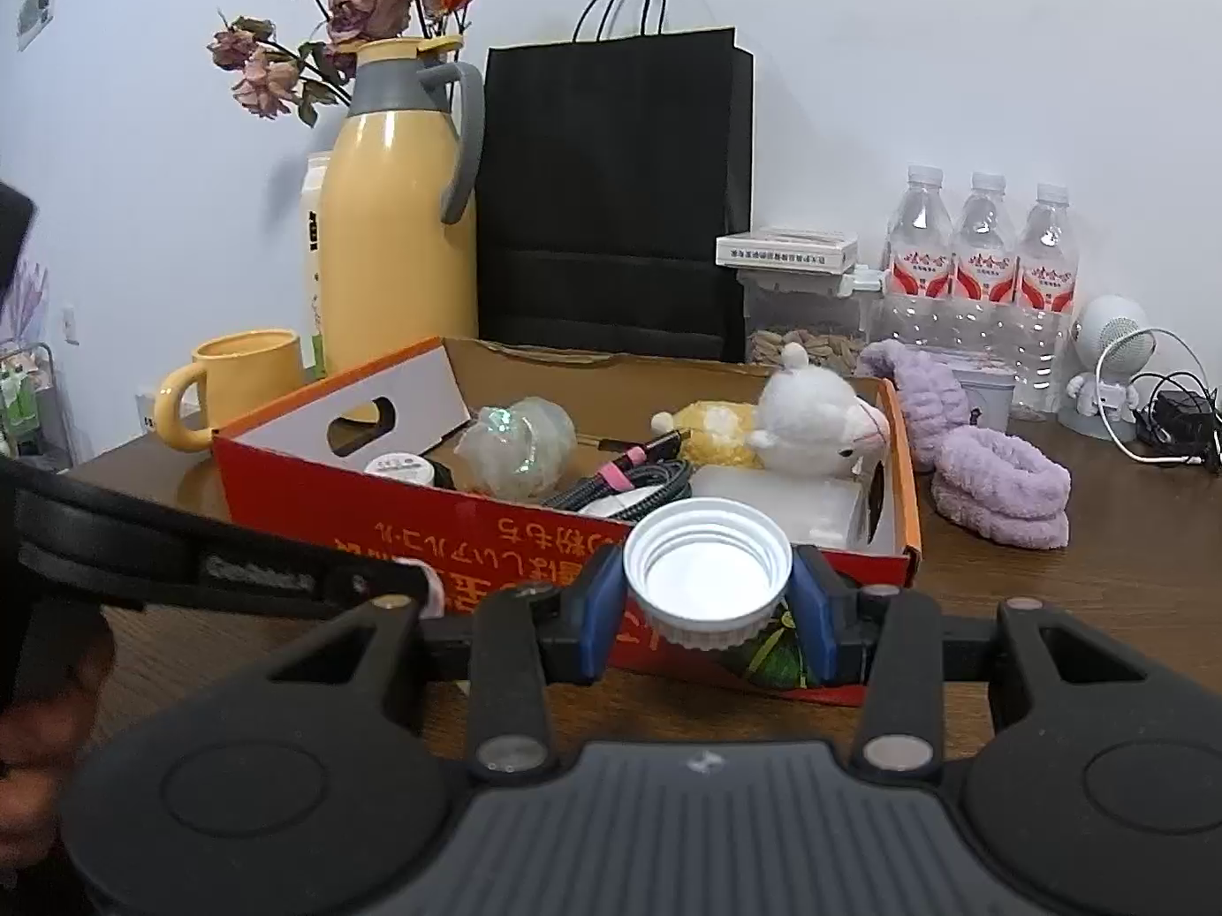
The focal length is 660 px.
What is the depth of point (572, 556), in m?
0.23
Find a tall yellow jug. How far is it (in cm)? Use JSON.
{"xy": [395, 200], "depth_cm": 44.1}
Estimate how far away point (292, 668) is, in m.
0.07
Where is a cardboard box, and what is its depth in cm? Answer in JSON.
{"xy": [287, 479], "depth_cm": 25.2}
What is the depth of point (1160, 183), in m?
0.53
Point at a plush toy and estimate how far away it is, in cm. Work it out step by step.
Position in the image: (817, 427)
Opposite edges: (762, 391), (856, 463)
Apparent size = √((856 − 762)² + (463 − 391)²) = 118 px
Real size ≈ 5.6 cm
Depth = focal length × real size / apparent size = 660 × 5.6 / 118 = 31.3 cm
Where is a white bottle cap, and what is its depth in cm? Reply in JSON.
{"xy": [704, 563], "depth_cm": 14.1}
